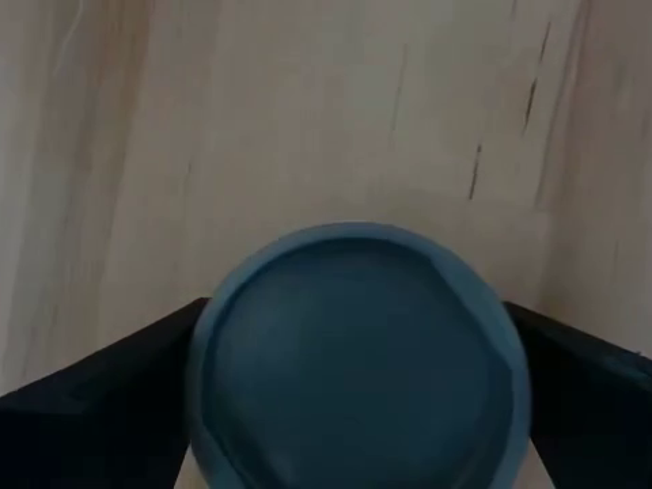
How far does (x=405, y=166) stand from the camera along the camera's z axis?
10.6 centimetres

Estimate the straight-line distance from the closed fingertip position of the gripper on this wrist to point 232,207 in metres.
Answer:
0.04

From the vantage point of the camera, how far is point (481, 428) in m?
0.08

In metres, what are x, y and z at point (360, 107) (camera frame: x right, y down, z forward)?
(0.008, -0.033, 0.107)

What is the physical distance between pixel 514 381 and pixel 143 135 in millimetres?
101

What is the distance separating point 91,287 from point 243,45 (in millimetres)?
73

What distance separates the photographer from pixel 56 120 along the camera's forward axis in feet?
0.37

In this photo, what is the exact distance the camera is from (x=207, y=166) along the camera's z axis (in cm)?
11.0

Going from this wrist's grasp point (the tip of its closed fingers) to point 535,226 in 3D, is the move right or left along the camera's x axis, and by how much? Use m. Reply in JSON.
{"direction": "right", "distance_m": 0.040}

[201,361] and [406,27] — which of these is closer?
[201,361]

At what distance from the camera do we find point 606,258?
0.10 meters

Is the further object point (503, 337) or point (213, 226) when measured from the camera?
point (213, 226)

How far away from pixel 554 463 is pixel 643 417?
0.03 m

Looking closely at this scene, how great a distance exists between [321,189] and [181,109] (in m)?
0.04

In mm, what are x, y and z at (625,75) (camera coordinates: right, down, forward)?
(70, -39, 102)

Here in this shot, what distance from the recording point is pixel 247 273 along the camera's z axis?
0.08m

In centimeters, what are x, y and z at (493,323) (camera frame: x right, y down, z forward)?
(2.9, 1.4, 7.7)

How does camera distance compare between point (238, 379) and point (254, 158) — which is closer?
point (238, 379)

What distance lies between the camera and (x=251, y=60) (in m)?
0.11

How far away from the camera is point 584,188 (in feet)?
0.34

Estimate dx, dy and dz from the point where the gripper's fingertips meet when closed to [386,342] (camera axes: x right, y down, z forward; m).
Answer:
(0.001, -0.002, -0.030)

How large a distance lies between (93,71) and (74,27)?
0.041ft

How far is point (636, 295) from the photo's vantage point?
10.2 cm

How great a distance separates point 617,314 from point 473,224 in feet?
0.13

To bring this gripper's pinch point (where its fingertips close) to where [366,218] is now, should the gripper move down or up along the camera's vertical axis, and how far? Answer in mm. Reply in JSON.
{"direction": "up", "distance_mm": 27}
